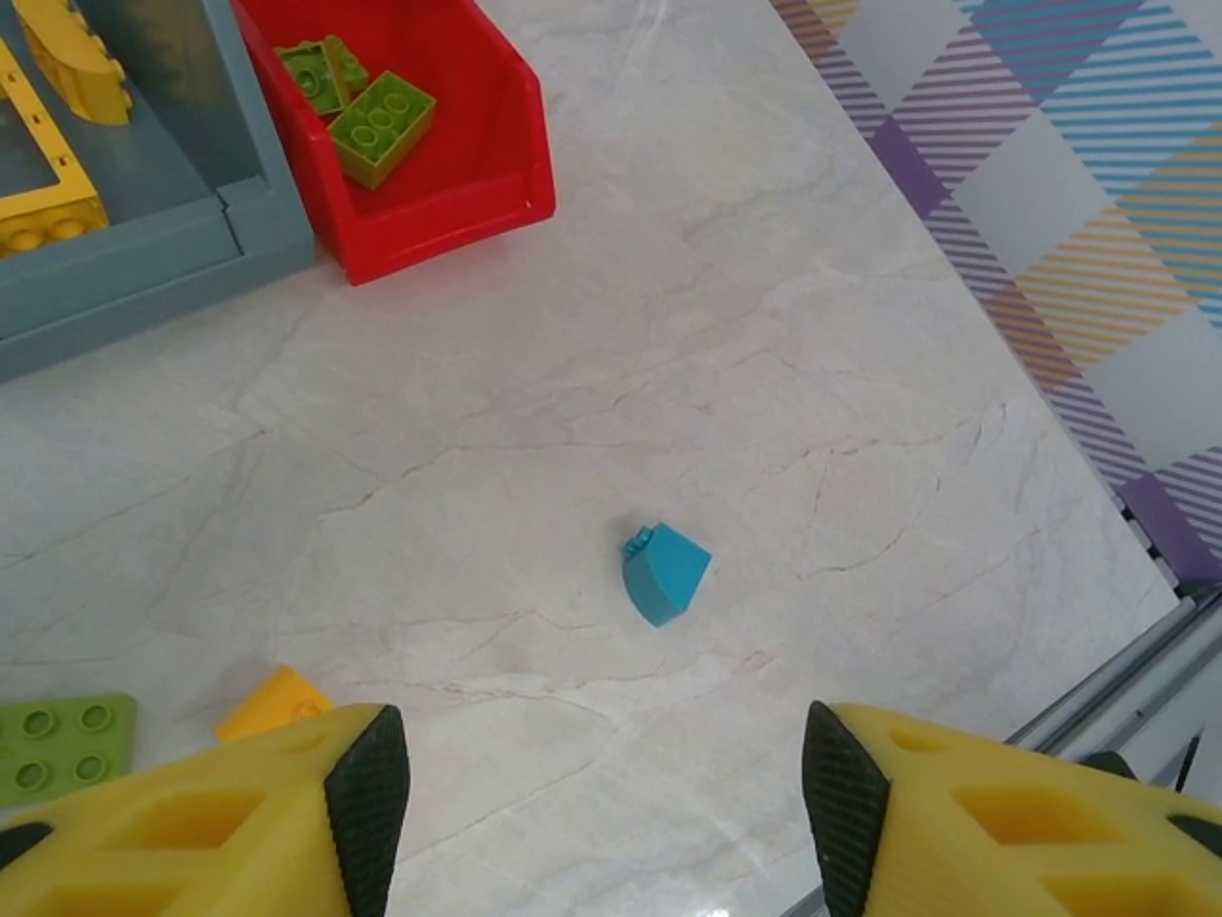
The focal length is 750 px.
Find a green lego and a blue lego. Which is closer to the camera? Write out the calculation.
Green lego: at (388, 119), depth ≈ 39.5 cm
Blue lego: at (663, 562), depth ≈ 33.2 cm
Depths: 33.2 < 39.5
Answer: blue lego
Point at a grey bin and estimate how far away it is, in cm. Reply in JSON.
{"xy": [193, 180], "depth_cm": 36.4}
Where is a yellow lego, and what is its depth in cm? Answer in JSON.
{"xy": [73, 58], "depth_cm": 33.5}
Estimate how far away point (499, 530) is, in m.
0.346
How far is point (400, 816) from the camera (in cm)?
9.1
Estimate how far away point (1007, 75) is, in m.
0.543
